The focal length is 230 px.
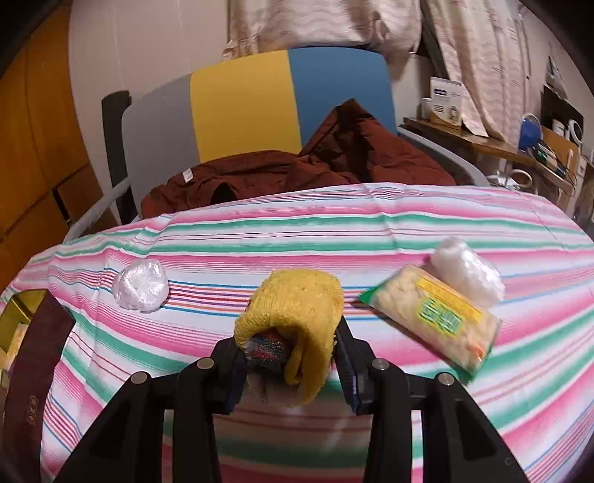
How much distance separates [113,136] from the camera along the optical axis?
0.714 m

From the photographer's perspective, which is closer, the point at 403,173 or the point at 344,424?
the point at 344,424

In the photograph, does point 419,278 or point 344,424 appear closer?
point 344,424

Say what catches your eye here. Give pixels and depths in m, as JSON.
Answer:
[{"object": "crumpled white plastic ball", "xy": [140, 284], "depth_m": 0.166}, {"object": "brown garment", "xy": [297, 175], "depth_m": 0.435}, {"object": "rolled yellow knitted cloth", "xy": [297, 308], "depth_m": 0.079}, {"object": "yellow snack packet", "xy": [434, 315], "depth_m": 0.125}]

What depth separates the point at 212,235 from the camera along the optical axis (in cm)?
25.5

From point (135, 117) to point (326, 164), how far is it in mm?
820

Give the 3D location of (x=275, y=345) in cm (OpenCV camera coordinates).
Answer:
(-0.6, 3.2, 8.1)

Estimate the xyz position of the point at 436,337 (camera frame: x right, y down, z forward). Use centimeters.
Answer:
(9.4, 5.0, 12.0)

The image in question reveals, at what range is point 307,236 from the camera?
23.2 centimetres

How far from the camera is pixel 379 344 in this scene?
0.450 feet

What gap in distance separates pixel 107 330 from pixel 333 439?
0.676 ft

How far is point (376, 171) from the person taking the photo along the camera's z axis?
52.5 cm

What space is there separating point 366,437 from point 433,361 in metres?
0.067

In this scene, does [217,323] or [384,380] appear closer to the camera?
[384,380]

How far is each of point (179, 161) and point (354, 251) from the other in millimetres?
805

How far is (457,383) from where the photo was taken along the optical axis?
0.058 m

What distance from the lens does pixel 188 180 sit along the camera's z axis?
0.708m

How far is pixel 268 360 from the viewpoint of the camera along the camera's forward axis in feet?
0.266
